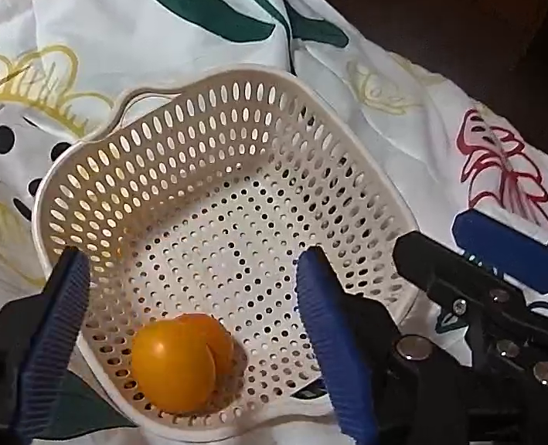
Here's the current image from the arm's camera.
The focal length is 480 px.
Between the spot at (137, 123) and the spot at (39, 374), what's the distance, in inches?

7.4

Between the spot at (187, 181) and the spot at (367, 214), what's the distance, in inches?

4.5

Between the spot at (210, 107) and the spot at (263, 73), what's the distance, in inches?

1.4

